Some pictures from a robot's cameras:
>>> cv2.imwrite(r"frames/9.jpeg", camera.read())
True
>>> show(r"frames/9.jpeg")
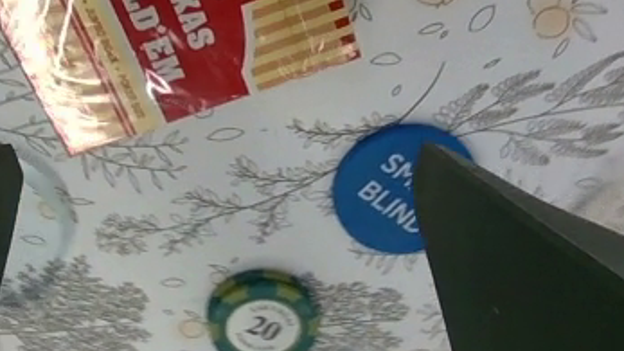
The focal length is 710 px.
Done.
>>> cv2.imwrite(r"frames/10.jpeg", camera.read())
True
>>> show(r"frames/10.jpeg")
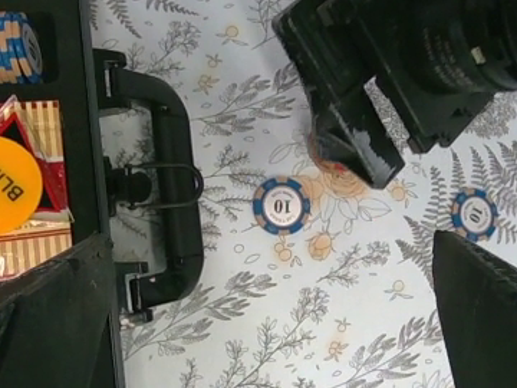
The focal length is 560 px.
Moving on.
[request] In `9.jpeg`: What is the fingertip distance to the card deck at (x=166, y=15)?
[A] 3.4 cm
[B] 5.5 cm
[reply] [B] 5.5 cm
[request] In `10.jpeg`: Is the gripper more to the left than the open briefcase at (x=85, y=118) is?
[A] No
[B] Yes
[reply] [A] No
